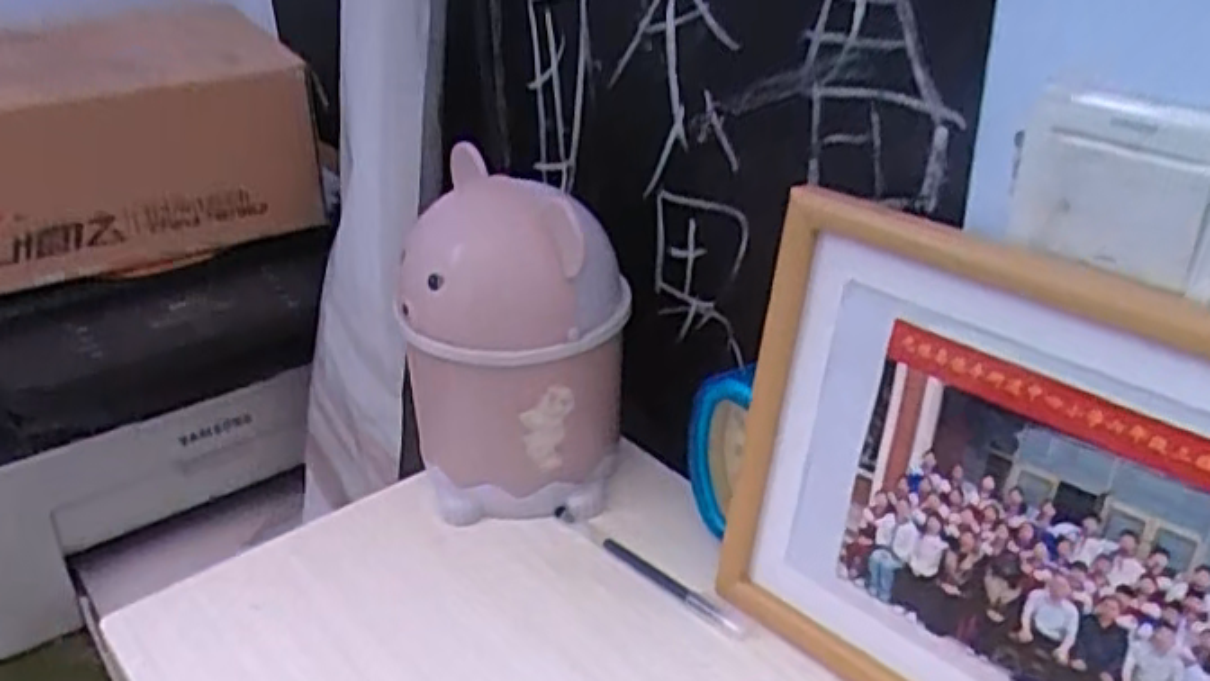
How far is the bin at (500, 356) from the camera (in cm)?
63.4
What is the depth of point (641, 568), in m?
0.577
